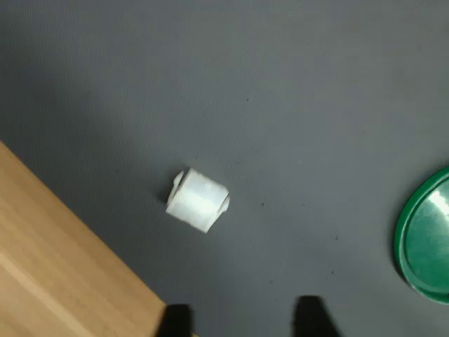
The true width of the white terminal is 3 cm.
The mat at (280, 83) is at a depth of 22 cm.
